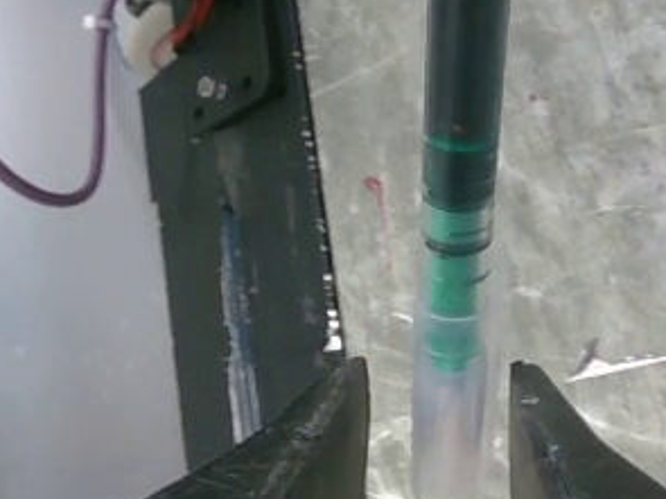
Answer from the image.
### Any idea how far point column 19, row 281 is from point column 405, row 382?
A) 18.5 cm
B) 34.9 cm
B) 34.9 cm

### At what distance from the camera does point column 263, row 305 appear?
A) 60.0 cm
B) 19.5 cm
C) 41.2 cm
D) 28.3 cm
C) 41.2 cm

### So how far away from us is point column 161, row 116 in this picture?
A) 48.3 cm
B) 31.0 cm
A) 48.3 cm

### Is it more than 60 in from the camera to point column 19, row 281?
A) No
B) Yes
A) No

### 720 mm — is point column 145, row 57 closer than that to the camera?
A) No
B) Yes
B) Yes

